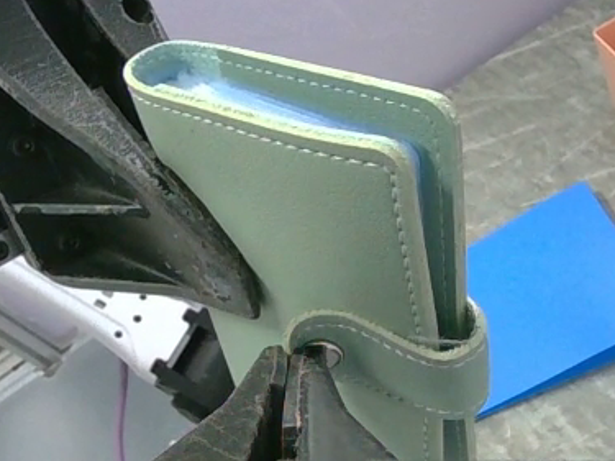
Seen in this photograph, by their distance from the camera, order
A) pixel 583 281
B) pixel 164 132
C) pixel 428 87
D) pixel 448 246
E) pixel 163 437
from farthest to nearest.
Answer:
pixel 428 87 > pixel 163 437 > pixel 583 281 > pixel 164 132 > pixel 448 246

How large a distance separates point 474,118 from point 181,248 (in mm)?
646

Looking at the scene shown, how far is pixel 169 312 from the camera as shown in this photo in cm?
55.7

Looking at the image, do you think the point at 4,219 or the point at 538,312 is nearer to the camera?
the point at 4,219

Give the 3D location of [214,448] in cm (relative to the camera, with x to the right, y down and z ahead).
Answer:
(-1.2, 2.8, 8.9)

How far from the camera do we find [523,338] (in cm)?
56.4

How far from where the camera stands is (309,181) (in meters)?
0.134

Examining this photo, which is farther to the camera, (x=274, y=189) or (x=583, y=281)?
(x=583, y=281)

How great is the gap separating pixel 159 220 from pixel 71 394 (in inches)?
28.44

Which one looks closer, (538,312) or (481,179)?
(538,312)

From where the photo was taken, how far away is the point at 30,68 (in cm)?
16.6

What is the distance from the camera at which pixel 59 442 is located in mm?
786

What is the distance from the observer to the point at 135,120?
0.174 meters

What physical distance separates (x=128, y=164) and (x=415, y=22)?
2.234ft

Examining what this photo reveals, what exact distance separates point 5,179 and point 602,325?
466 mm

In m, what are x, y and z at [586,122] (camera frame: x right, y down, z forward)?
(0.269, -0.104, 0.688)

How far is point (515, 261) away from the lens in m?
0.613

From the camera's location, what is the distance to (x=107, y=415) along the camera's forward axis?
2.530 feet

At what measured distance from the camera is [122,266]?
196mm

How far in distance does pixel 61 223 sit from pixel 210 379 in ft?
1.175

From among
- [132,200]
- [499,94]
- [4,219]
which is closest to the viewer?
[132,200]

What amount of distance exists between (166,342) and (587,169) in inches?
16.03

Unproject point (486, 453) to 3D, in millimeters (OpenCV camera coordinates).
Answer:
(137, 171, 534)
